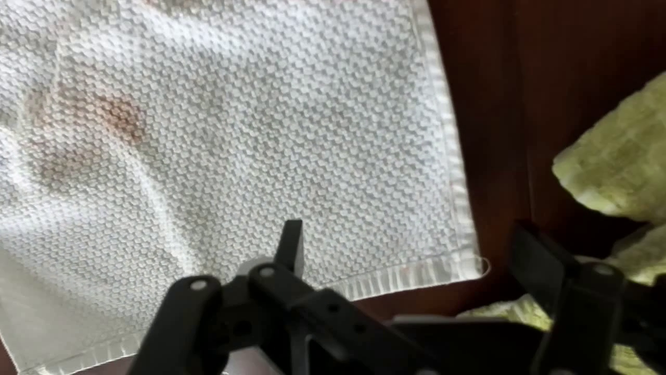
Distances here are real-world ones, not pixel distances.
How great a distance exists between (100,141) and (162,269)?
0.079 m

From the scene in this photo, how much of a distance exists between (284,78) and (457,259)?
0.114 m

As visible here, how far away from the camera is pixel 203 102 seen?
0.184m

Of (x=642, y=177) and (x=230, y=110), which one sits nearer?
(x=642, y=177)

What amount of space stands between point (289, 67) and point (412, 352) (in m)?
0.137

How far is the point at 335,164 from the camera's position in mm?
187

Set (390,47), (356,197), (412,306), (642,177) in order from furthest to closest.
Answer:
1. (412,306)
2. (356,197)
3. (390,47)
4. (642,177)

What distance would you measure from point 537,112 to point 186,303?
16.0cm

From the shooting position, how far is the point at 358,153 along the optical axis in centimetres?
18.4

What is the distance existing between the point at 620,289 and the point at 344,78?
0.127 m

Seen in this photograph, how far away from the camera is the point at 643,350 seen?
115 millimetres

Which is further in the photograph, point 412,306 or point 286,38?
point 412,306

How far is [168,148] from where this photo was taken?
193 millimetres

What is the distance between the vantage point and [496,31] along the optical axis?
160mm

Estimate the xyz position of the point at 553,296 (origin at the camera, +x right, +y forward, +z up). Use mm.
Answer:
(74, 130, -36)

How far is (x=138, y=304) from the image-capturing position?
0.237 m

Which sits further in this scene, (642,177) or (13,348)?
(13,348)

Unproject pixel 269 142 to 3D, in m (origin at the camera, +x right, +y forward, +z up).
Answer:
(-0.032, 0.188, 0.023)

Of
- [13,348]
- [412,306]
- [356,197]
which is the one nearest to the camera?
[356,197]

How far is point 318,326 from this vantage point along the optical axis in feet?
0.281

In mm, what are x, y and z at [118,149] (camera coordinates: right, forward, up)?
(-113, 199, 21)

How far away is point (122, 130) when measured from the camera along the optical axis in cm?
19.5

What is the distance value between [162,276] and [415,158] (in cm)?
16.2
